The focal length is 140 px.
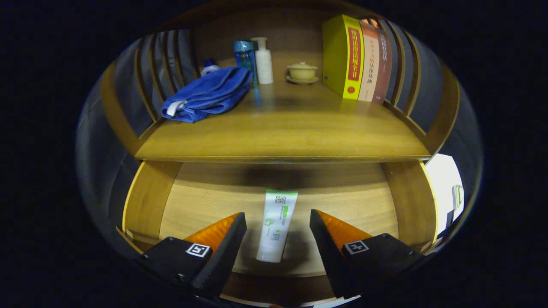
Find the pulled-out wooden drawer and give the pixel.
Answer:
[147,201]

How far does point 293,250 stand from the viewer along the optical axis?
17.8 centimetres

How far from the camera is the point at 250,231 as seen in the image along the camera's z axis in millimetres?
206

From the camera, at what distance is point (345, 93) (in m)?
0.253

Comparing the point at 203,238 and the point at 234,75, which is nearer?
the point at 203,238

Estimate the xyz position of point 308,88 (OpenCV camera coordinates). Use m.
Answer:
(0.081, -0.215, 0.318)

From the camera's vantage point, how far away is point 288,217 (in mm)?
214

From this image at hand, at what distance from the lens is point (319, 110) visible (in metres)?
0.216

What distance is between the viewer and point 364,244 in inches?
2.42

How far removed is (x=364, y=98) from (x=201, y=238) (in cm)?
39.3

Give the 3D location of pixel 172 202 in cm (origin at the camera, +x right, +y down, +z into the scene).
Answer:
(-24.4, 11.3, 24.0)

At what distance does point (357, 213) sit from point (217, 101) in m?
0.340

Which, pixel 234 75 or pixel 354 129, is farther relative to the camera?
pixel 234 75

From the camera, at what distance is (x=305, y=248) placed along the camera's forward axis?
178 millimetres

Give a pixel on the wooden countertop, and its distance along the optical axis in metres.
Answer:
(282,132), 0.171 metres

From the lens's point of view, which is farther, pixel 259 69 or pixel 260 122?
pixel 259 69

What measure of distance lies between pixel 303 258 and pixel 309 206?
108 millimetres

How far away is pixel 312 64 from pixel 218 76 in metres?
0.298

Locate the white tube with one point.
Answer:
(276, 225)

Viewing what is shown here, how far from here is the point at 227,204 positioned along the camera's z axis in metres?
0.243
